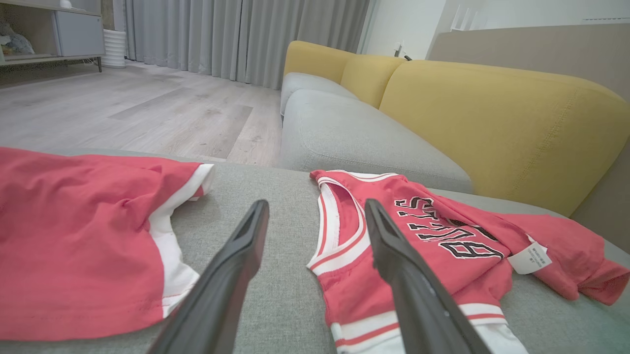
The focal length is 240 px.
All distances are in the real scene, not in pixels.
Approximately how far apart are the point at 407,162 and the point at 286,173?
425 millimetres

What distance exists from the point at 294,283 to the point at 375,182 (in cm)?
24.0

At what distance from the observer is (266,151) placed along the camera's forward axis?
4.531 feet

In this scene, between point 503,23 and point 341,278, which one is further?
point 503,23

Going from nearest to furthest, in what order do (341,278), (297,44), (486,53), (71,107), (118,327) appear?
(118,327), (341,278), (486,53), (71,107), (297,44)

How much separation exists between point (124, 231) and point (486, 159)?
0.896 metres

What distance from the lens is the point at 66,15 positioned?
1.632 m

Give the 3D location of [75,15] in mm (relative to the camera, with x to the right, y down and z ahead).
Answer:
(-1850, -1324, 1705)

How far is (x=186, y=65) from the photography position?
312.1 centimetres

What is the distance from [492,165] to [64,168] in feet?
3.013

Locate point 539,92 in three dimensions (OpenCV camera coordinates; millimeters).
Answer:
(613, -262, 633)

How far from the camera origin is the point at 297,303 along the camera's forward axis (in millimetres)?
179

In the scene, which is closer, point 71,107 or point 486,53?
point 486,53

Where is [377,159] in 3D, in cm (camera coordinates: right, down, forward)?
(16.6, -7.6, 64.5)

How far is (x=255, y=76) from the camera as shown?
130.06 inches

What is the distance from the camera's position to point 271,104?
8.103 ft

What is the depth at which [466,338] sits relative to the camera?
52 mm

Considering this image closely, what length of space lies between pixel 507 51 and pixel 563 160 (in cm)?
75.7

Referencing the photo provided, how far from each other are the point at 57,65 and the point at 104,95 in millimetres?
1084

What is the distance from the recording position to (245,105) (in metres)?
2.193

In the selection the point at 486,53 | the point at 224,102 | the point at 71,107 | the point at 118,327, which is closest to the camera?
the point at 118,327

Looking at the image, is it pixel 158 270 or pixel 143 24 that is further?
pixel 143 24

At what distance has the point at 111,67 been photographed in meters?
2.390
